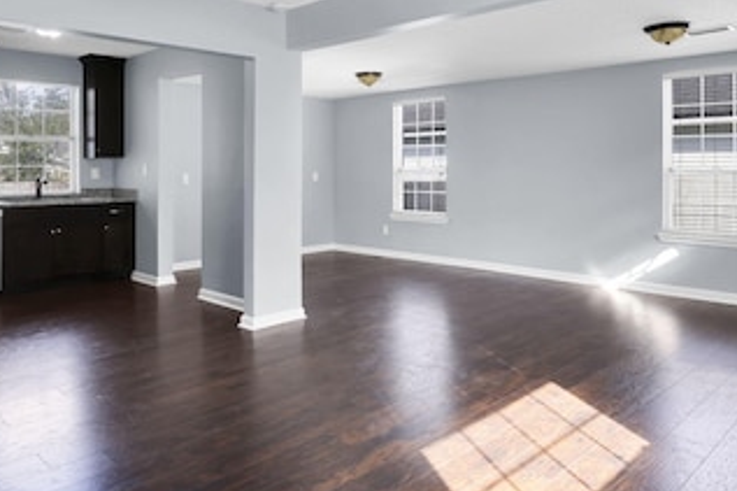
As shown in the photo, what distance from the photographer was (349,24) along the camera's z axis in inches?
168

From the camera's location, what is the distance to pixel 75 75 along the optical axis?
7.00 m

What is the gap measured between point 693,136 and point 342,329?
13.3 feet

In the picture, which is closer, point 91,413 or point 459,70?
point 91,413

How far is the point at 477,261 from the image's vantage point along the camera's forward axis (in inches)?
314

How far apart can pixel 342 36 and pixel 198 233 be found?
4.19 metres

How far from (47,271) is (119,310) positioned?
4.67 feet

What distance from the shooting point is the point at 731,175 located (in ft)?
19.3

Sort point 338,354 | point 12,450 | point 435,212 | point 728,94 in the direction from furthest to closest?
point 435,212
point 728,94
point 338,354
point 12,450

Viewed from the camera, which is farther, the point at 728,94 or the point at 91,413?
the point at 728,94

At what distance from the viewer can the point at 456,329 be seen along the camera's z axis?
5.06 metres

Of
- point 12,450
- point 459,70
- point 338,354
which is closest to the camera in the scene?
point 12,450

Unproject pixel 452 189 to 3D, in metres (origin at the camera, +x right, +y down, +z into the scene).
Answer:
(1.12, -0.78, 8.11)

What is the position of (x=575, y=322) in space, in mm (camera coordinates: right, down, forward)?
(1731, 600, 5241)

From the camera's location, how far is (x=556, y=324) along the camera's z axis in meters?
5.18

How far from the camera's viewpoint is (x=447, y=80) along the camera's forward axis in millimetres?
7559

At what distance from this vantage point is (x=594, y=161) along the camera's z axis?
670 cm

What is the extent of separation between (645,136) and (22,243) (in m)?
6.42

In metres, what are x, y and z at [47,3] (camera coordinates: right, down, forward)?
(-1.88, -1.43, 3.57)

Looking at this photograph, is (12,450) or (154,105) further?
(154,105)

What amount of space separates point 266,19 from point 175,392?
2775mm

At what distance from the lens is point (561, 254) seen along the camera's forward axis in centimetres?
711

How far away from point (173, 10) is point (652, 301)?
500 centimetres
